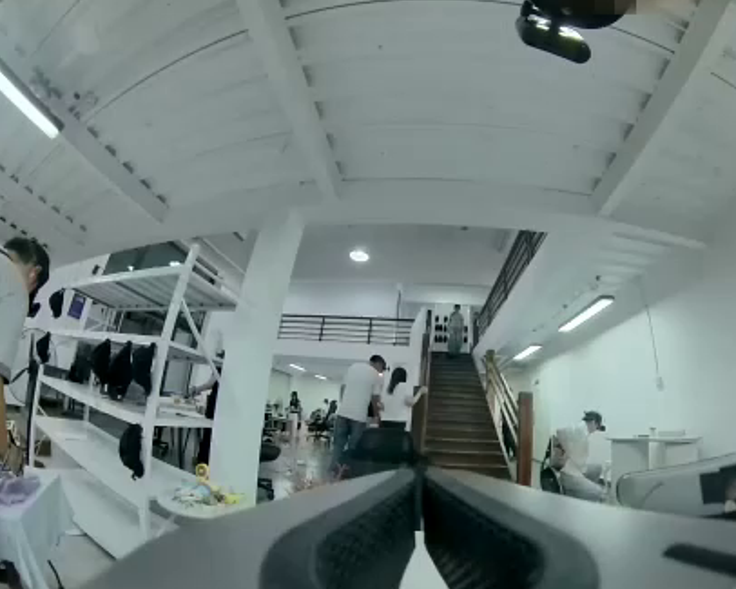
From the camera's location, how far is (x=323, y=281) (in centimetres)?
821.0

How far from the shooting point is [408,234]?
668.0cm

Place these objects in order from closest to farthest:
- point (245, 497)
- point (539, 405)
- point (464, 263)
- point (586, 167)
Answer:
1. point (245, 497)
2. point (586, 167)
3. point (539, 405)
4. point (464, 263)

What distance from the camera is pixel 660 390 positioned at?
5.527ft

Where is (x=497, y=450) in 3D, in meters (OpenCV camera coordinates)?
(1.758, 2.138, 3.103)

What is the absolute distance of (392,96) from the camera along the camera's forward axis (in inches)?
55.89

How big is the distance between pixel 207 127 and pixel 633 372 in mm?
4561

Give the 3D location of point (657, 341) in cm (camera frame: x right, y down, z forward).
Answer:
(294.5, 36.2, 186.6)

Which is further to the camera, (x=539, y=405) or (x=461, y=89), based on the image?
(x=539, y=405)

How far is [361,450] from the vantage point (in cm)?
129.5

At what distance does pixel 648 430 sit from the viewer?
1.718 metres

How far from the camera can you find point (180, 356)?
171.9 cm

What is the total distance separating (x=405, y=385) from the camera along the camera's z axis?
309.3 cm

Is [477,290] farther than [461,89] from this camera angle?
Yes

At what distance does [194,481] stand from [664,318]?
3.989 meters

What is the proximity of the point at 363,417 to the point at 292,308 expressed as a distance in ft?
17.731

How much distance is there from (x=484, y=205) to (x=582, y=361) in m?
3.227

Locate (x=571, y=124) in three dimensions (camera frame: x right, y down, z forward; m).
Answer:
(1.115, -1.051, 1.237)

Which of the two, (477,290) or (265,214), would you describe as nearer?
(265,214)

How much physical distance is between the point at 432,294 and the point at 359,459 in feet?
22.559

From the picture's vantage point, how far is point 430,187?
6.240 feet

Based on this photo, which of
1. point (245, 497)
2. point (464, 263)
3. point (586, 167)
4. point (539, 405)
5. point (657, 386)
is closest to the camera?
point (245, 497)

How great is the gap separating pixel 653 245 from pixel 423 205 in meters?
2.261
